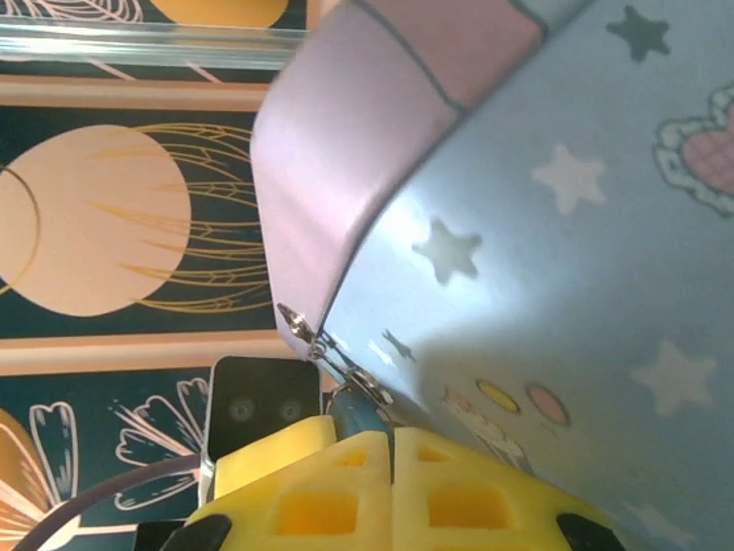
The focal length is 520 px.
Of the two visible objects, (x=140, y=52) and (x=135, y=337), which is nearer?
(x=135, y=337)

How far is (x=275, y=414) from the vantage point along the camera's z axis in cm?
19.4

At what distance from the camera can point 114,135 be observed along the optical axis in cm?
69.6

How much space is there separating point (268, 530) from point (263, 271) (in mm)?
633

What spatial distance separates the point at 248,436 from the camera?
0.614ft

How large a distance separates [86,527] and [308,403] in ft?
1.76

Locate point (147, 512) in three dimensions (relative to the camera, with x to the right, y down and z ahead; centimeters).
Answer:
(-25.0, 26.8, 59.9)

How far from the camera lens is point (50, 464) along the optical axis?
23.68 inches

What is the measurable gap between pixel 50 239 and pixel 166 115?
0.22 metres

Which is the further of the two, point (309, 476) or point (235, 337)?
point (235, 337)

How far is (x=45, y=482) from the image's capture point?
59.7cm

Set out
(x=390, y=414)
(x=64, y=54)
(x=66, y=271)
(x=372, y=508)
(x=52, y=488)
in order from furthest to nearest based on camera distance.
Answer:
(x=64, y=54), (x=66, y=271), (x=52, y=488), (x=390, y=414), (x=372, y=508)

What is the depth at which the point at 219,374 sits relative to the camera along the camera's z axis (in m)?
0.19

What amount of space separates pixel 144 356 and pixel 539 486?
2.124 feet

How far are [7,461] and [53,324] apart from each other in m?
0.16

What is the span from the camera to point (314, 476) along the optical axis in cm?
7.4

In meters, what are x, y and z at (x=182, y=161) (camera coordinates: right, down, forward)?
(-0.247, -0.153, 0.702)

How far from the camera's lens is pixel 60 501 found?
59.5cm

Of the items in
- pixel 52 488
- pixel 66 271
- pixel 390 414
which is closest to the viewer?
pixel 390 414

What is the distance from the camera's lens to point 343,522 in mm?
73

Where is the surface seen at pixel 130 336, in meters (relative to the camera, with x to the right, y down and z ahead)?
(-0.290, 0.074, 0.644)

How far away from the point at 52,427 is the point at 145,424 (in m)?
0.10

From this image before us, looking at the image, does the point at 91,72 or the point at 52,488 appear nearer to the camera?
the point at 52,488
